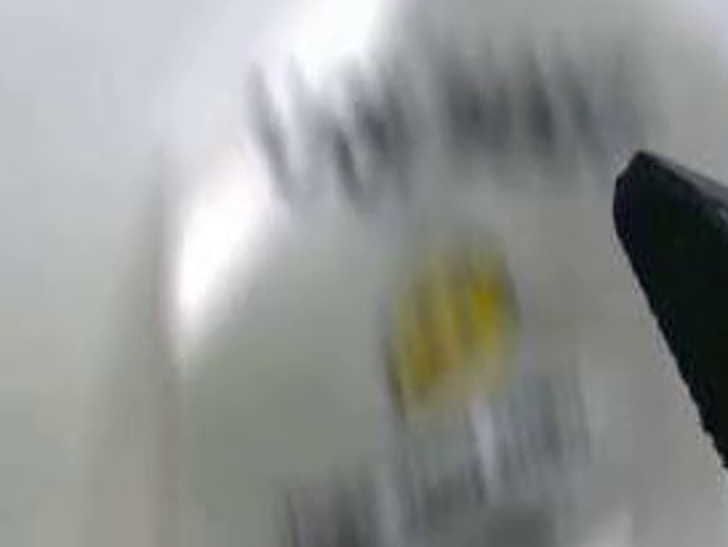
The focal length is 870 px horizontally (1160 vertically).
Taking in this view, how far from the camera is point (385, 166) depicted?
0.417 meters

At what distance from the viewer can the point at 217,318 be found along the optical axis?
0.389m

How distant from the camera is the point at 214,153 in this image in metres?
0.398

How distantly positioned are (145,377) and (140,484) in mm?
44

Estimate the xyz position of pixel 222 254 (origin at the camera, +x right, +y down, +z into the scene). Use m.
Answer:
(-0.064, -0.006, 0.390)

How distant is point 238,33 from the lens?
0.407m

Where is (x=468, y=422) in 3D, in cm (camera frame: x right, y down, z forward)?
(5.3, 5.9, 49.1)

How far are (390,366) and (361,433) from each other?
2.8 cm

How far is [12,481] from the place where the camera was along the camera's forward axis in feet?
1.333

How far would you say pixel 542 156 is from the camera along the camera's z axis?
1.604 feet

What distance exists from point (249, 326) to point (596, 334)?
0.233 m

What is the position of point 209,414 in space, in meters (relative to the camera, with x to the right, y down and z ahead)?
(-0.070, 0.048, 0.393)

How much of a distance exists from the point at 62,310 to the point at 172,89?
9.5 centimetres

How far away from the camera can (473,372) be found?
496 mm

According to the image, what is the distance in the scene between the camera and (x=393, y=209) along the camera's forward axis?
0.425 metres

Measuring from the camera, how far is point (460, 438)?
0.486 meters

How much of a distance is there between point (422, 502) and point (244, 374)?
12.0 cm

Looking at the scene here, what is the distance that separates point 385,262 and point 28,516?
19.8 cm
